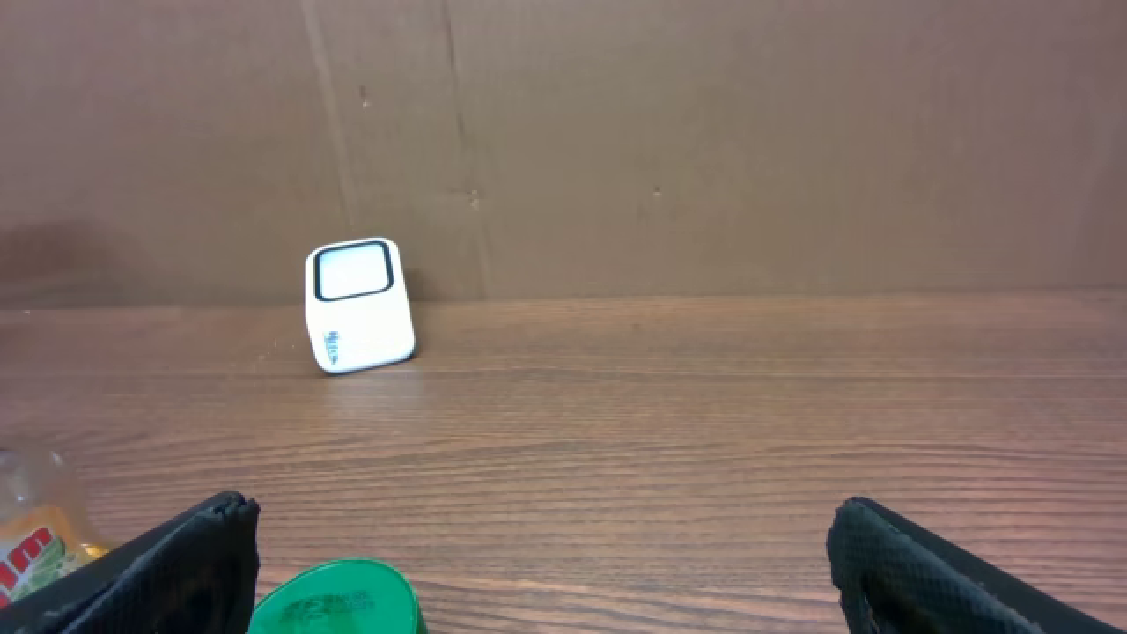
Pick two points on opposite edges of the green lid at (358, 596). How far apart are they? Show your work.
Real size ≈ 5.6 cm
Endpoints: (266, 596), (414, 596)
Size in the image = 414 − 266 = 148 px
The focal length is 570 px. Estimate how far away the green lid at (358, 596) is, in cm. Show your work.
Depth = focal length × real size ÷ size in the image = 570 × 5.6 ÷ 148 = 21.6 cm
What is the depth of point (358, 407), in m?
0.472
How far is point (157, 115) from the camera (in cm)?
62.1
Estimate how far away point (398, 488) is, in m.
0.379
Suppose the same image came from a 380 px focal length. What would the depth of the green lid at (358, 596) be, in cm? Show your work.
Depth = focal length × real size ÷ size in the image = 380 × 5.6 ÷ 148 = 14.4 cm
